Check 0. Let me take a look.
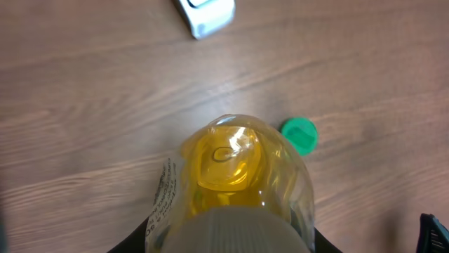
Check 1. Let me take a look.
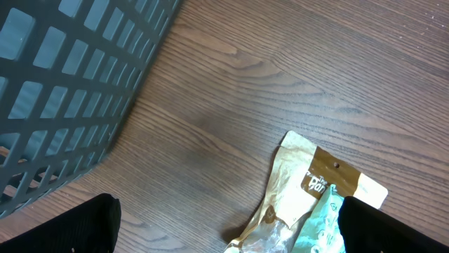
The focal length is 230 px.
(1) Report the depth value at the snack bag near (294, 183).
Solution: 30.4 centimeters
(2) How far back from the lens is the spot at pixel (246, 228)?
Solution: 31.9 centimeters
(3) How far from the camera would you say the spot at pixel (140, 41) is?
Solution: 25.3 centimeters
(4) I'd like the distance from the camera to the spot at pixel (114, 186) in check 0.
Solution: 41.0 centimeters
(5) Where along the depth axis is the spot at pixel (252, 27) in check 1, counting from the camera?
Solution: 31.5 centimeters
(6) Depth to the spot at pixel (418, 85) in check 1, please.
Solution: 29.9 centimeters
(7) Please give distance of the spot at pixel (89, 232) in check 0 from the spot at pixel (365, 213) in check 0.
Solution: 54.8 centimeters
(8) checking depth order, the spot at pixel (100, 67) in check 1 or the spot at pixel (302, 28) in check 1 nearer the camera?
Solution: the spot at pixel (100, 67) in check 1
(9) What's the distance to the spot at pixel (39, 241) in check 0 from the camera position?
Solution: 38.6 centimeters
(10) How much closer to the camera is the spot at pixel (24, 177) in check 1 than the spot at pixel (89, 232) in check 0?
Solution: 22.6 centimeters
